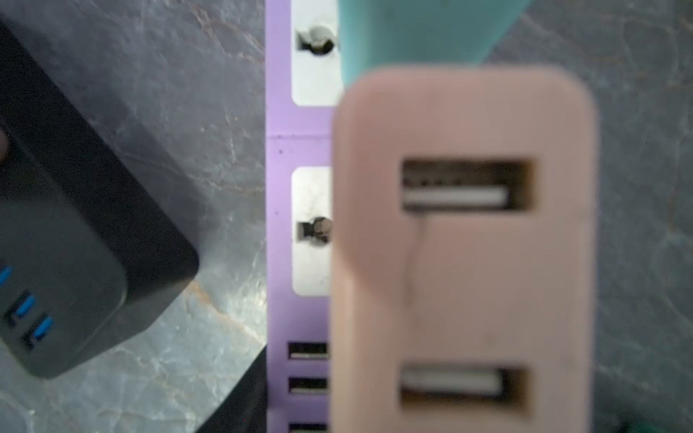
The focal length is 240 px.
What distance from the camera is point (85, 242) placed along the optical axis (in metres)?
0.076

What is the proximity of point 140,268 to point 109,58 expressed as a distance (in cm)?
9.3

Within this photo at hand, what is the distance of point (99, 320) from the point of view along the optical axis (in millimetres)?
77

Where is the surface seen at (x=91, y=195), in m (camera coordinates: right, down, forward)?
(-0.090, -0.004, 0.084)

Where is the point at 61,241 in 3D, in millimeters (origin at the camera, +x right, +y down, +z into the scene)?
(-92, 10, 77)

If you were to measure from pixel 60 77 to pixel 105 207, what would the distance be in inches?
2.98

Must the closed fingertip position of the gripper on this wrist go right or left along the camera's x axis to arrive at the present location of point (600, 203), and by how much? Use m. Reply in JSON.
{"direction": "right", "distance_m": 0.096}

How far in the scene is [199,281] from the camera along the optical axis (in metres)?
0.107

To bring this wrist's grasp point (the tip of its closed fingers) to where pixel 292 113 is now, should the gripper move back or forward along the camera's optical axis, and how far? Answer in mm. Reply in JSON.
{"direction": "back", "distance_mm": 28}

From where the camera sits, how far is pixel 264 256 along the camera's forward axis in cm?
10.4

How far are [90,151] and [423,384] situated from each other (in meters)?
0.140

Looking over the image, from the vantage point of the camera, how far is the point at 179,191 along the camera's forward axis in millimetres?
106

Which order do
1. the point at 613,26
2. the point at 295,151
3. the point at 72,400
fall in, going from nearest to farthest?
the point at 295,151
the point at 613,26
the point at 72,400

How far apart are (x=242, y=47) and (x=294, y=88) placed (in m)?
0.058

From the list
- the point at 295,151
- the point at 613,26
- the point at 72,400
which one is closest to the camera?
the point at 295,151

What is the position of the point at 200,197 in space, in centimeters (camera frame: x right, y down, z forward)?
(-6.5, -0.4, 10.6)

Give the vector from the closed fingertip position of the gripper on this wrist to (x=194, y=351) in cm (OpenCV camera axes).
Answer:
(-6.8, 0.8, 1.3)

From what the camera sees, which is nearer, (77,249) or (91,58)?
(77,249)

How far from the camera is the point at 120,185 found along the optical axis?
98 millimetres

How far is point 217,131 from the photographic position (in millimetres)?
104

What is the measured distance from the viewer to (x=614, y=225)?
92 mm

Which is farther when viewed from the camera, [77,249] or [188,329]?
[188,329]

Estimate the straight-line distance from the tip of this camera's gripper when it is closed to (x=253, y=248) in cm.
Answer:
5.4

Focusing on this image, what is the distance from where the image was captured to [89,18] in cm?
10.8

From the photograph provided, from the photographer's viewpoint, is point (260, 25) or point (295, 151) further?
point (260, 25)

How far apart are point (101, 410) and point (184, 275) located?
0.255 feet

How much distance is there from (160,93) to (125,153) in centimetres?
3.0
